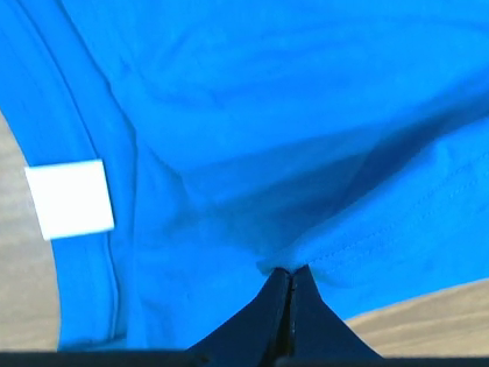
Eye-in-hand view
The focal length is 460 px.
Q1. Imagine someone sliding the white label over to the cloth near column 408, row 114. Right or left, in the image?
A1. Right

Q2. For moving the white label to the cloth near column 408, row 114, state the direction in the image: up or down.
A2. Up

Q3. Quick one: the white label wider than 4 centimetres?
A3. Nope

